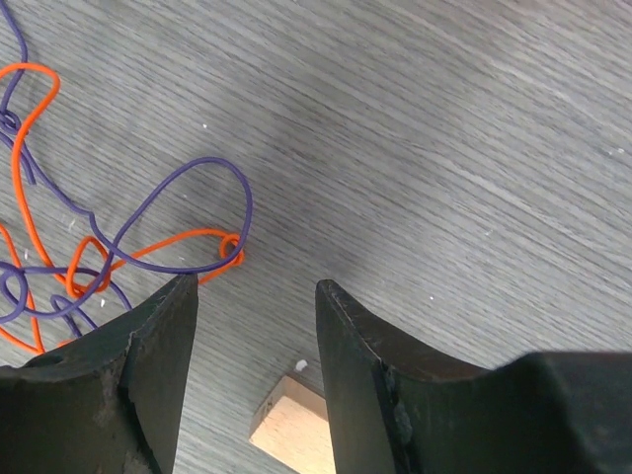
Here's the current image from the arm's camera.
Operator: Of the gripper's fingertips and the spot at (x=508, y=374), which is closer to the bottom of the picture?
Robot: The spot at (x=508, y=374)
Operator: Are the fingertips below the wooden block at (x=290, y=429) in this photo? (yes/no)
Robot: No
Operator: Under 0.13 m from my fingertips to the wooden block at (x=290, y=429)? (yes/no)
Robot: Yes
